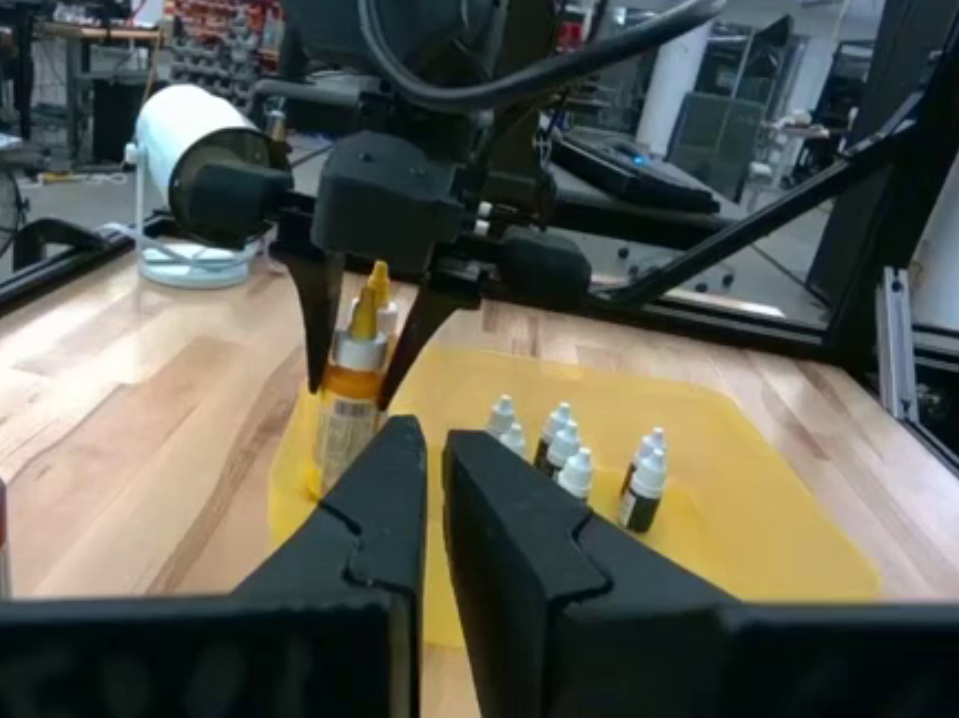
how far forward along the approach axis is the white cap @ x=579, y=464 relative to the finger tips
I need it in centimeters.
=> About 26cm along the axis.
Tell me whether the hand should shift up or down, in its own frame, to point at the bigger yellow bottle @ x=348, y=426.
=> Move the gripper down.
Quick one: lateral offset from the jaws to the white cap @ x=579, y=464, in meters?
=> Looks like 0.10m to the right.
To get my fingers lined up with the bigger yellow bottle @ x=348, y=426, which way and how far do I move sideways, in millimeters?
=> 25mm to the left, more or less.
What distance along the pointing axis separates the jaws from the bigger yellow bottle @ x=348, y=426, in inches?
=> 9in in the pointing direction.
